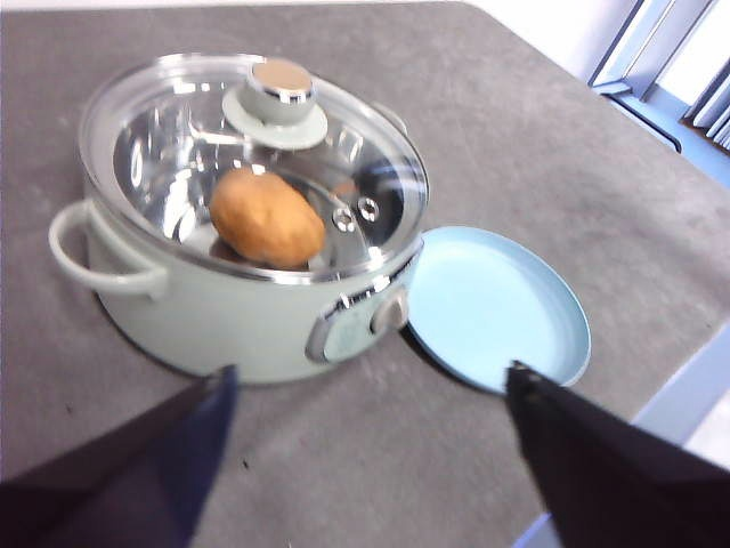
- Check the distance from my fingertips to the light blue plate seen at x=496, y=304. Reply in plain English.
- 16.3 inches, roughly.
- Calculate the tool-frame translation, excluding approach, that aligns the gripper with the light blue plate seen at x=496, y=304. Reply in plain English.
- You'd move 4.9 inches to the right and 5.5 inches down.
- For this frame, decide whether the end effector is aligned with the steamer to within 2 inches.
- no
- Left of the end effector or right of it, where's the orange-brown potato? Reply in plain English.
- Should be left.
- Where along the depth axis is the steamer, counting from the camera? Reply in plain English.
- The steamer sits about 12.4 inches away.
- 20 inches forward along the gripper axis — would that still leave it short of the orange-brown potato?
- no
